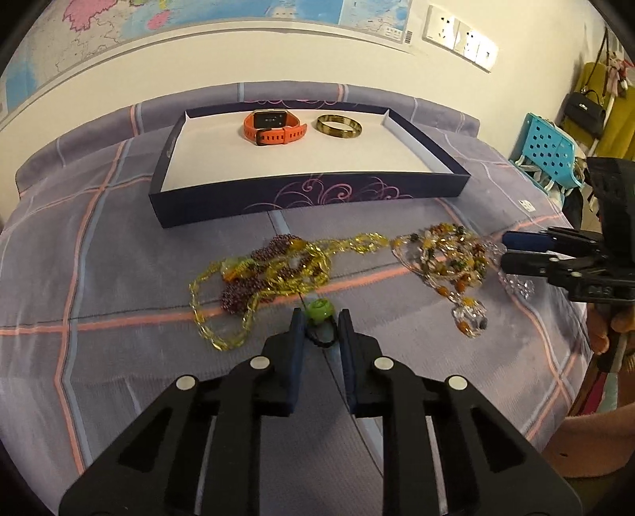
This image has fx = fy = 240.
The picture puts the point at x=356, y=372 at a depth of 7.4 centimeters.
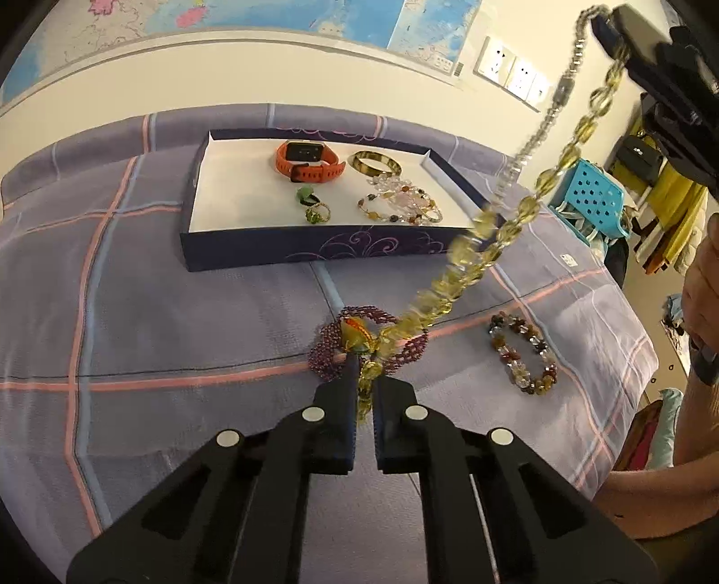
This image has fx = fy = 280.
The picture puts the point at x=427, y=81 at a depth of 34.9 centimeters.
